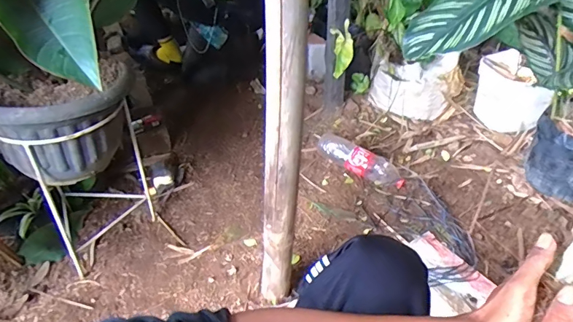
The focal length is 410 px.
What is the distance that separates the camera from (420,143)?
1.545 m

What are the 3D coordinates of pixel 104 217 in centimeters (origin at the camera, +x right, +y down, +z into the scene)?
(-53.5, 16.6, 119.9)

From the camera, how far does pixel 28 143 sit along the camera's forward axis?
0.749 metres

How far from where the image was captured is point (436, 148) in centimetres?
151.1

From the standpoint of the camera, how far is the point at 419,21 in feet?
2.393

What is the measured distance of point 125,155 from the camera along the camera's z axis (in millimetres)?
1316

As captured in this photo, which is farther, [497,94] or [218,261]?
[497,94]

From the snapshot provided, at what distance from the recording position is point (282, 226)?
2.665 feet

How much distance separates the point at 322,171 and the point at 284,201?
678 mm

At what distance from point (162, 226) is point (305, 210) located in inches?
16.60

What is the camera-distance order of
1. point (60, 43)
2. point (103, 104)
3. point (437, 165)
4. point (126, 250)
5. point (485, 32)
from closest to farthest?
point (60, 43), point (485, 32), point (103, 104), point (126, 250), point (437, 165)

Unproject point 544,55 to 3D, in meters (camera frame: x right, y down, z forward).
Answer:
(0.518, -0.213, 0.819)

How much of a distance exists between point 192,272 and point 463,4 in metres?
0.857

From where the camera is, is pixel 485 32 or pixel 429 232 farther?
pixel 429 232

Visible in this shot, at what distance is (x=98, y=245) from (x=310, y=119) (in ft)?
3.113

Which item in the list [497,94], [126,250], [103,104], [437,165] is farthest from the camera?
[497,94]

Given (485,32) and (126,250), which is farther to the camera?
(126,250)

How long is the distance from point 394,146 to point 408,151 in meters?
0.057

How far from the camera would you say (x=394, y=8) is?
4.672ft

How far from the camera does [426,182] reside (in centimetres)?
135.9

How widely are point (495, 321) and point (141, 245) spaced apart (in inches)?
36.69

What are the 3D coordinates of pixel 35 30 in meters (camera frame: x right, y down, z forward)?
(-0.322, -0.168, 0.522)

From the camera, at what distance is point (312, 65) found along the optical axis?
2.004 m
